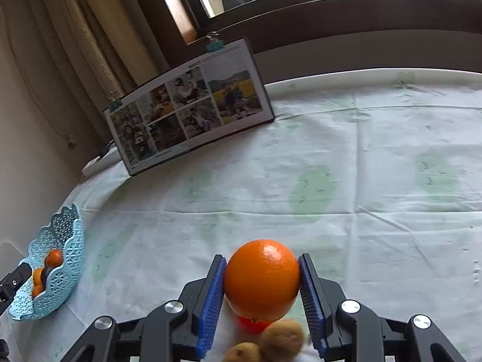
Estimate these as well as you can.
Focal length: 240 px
The orange near (x=263, y=270) is approximately 3.3 centimeters in width.
Looking through the camera, the orange near (x=263, y=270) is about 9.9 centimeters away.
